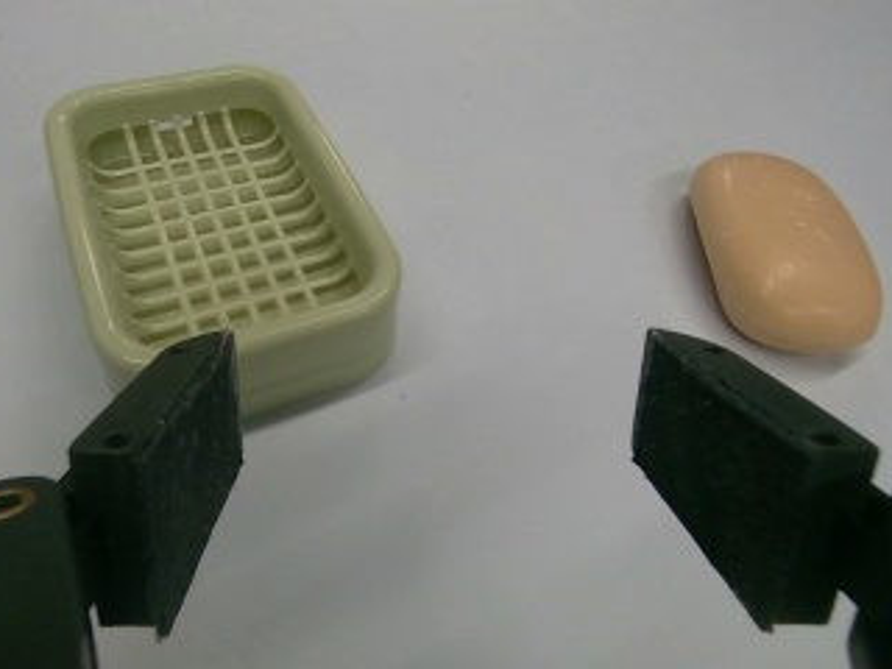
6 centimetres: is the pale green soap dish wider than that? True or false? True
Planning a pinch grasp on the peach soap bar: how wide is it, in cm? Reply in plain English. About 5.8 centimetres.
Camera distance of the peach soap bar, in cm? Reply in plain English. That's 20.3 centimetres.
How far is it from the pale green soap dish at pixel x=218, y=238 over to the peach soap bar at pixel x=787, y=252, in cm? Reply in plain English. I get 18.9 centimetres.
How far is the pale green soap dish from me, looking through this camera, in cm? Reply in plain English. Somewhere near 19.1 centimetres.
